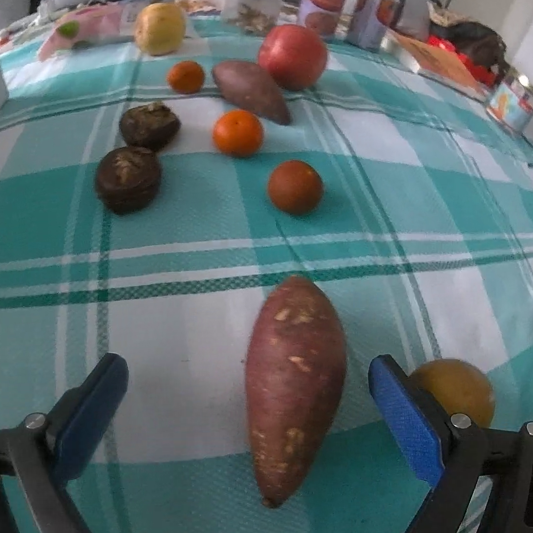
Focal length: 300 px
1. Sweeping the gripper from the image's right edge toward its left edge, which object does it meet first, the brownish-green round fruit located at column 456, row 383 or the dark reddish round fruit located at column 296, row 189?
The brownish-green round fruit
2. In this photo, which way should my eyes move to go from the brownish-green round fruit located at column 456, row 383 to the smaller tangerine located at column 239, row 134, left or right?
Left
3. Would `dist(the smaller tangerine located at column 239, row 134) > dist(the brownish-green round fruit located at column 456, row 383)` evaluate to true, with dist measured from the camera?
Yes
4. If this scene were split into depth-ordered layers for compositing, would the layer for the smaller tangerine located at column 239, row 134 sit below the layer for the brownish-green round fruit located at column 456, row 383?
Yes
